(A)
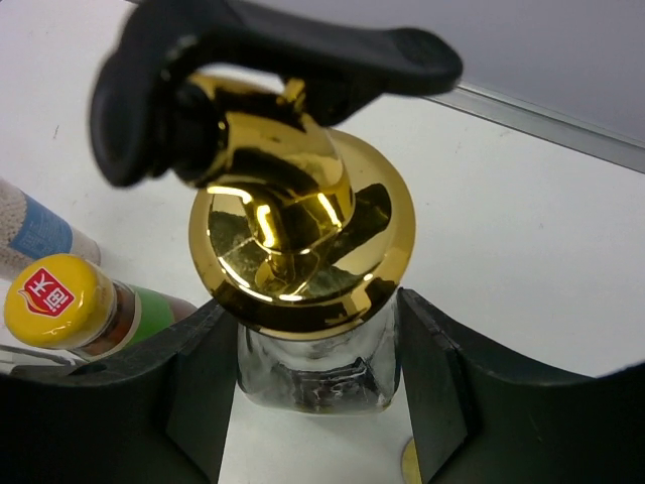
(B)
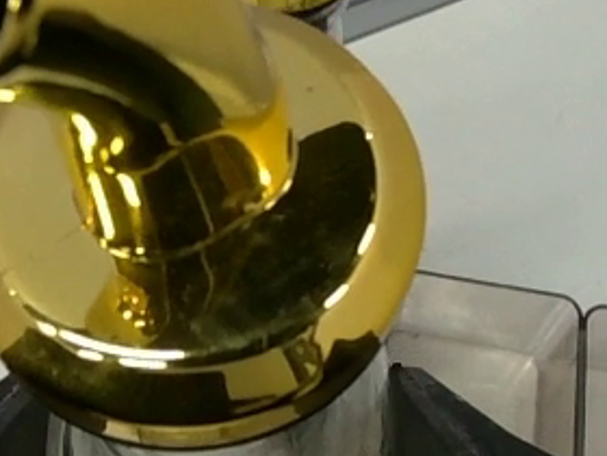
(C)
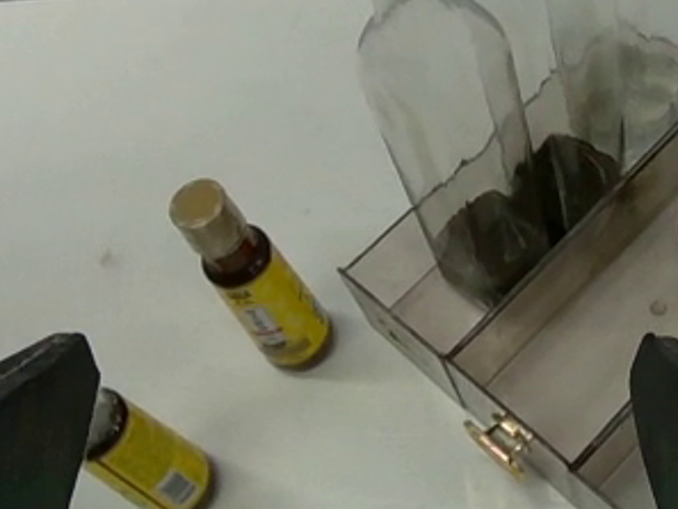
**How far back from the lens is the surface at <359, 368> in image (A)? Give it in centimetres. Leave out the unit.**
12.5

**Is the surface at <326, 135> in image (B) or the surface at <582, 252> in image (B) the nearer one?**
surface at <326, 135> in image (B)

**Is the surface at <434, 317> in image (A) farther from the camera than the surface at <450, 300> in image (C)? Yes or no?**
no

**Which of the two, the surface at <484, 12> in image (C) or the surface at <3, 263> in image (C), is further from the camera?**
surface at <3, 263> in image (C)

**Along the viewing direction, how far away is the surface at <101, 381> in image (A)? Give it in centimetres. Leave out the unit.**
6.1

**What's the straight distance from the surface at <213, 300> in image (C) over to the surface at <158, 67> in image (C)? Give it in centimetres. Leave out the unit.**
22.4

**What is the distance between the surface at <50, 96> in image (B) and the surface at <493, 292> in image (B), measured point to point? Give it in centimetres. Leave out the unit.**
31.8

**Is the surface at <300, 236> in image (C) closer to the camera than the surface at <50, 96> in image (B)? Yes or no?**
no

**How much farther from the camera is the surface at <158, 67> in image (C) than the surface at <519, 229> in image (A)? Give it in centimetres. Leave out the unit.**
35.3

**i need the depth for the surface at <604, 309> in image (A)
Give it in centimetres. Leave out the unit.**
31.4

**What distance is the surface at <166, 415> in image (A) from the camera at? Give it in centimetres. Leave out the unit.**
7.3

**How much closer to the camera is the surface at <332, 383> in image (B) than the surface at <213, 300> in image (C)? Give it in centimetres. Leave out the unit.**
48.2

